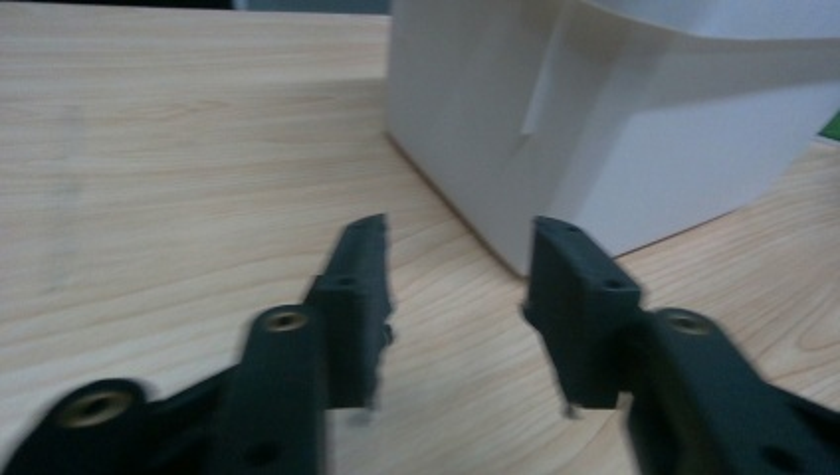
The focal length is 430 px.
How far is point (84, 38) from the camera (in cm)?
32.3
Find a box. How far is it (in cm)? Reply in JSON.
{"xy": [605, 115], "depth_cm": 14.1}
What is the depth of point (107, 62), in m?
0.30
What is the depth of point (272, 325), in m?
0.07
